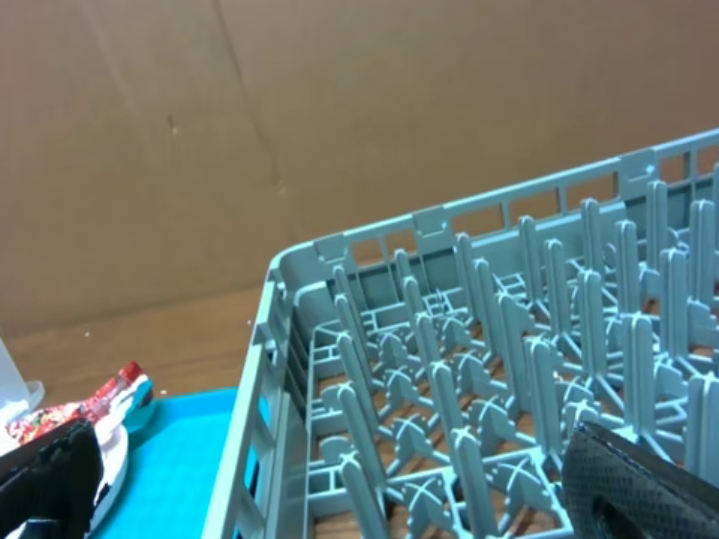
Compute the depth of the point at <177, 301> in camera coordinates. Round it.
approx. 27 in
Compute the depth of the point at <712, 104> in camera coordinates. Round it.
approx. 21 in
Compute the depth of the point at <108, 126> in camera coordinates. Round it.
approx. 23 in
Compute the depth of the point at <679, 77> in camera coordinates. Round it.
approx. 21 in
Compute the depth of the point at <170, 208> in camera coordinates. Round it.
approx. 24 in
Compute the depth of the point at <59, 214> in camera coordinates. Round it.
approx. 25 in
